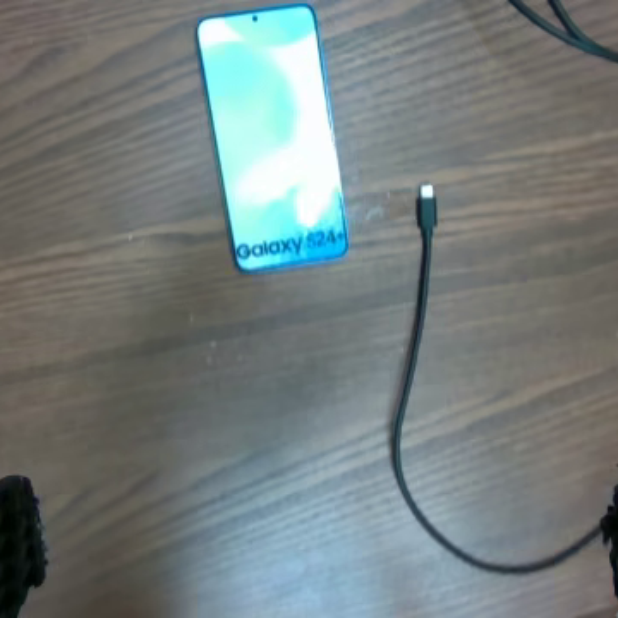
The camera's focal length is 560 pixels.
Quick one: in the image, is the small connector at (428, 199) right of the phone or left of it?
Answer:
right
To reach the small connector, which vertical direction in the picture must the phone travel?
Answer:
down
